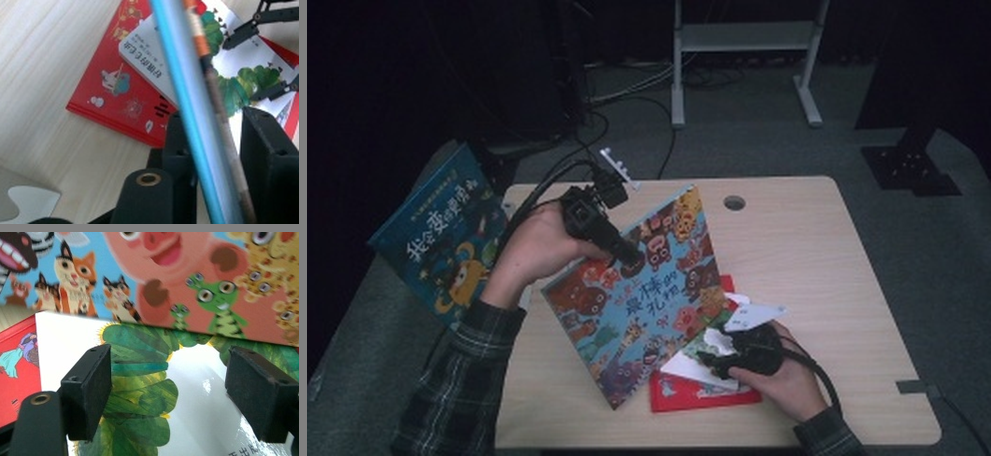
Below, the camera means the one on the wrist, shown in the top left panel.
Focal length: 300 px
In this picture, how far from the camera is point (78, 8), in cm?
34.4 centimeters.
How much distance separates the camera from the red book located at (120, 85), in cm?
32.5 centimeters.
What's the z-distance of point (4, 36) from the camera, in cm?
33.3 centimeters.
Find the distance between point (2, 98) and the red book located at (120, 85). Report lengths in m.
0.119 meters.
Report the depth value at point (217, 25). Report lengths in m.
0.331 meters.
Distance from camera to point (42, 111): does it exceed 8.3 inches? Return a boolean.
True
